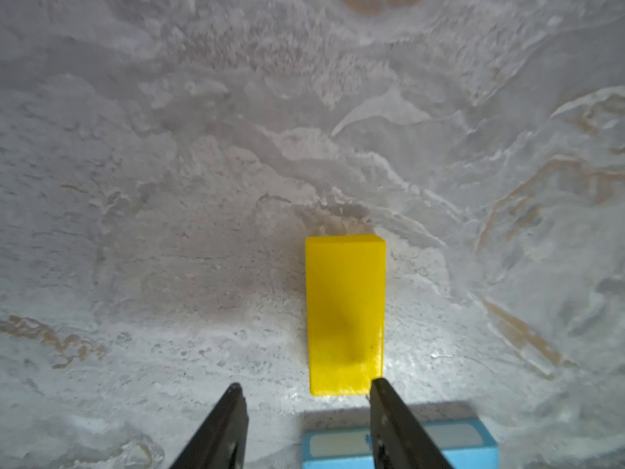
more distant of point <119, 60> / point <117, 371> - Point <117, 371>
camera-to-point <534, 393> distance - 125 mm
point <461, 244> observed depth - 112 mm
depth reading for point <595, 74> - 101 mm
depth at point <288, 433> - 126 mm
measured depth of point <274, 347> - 118 mm
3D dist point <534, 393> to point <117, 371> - 194 mm
